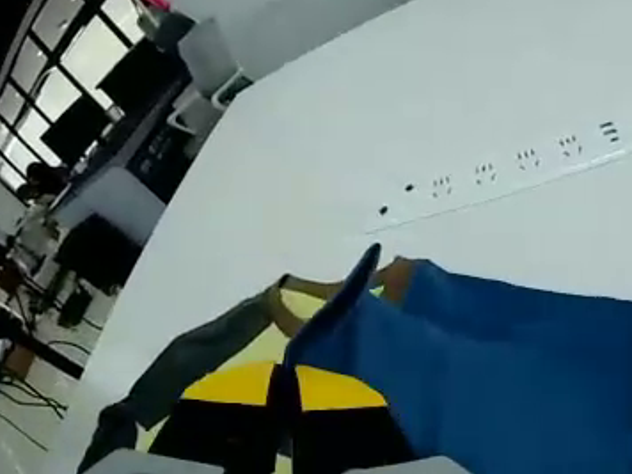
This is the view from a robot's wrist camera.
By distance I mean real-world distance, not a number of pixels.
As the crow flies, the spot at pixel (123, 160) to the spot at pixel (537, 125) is 80.0 inches.
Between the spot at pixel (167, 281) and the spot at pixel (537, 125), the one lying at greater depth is the spot at pixel (167, 281).
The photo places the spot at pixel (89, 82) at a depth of 128.9 inches.
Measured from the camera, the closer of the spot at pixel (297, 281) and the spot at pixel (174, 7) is the spot at pixel (297, 281).
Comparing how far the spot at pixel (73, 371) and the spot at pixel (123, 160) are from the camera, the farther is the spot at pixel (123, 160).
